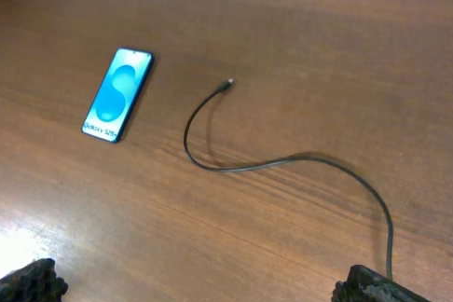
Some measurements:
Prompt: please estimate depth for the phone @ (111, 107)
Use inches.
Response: 19.2 inches.

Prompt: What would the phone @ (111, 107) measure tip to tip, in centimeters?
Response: 15.8 centimeters.

